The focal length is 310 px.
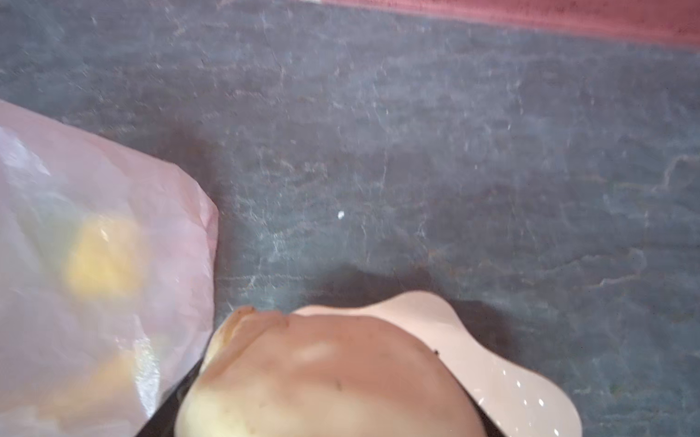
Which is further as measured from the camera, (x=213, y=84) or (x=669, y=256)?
(x=213, y=84)

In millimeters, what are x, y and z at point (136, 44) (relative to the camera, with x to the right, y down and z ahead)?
(-293, -224, 383)

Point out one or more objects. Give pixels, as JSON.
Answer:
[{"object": "pale beige knobbly fruit", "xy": [331, 387]}]

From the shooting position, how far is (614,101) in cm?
37.4

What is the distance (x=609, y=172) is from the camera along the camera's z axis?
34.5cm

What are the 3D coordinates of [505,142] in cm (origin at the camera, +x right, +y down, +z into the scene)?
(16.4, -7.7, 35.2)

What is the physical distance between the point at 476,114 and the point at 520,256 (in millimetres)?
152

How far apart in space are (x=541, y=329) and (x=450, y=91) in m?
0.246

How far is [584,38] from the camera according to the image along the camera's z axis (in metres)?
0.404

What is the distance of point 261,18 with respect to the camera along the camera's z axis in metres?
0.402

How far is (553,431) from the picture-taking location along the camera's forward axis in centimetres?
21.5

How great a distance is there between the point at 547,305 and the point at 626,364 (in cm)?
6.6

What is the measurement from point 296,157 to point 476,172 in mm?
191

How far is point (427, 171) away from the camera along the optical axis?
1.109ft

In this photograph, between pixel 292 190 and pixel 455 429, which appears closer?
pixel 455 429

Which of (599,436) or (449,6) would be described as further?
(449,6)

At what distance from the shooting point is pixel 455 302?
0.976ft

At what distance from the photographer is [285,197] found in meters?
0.321
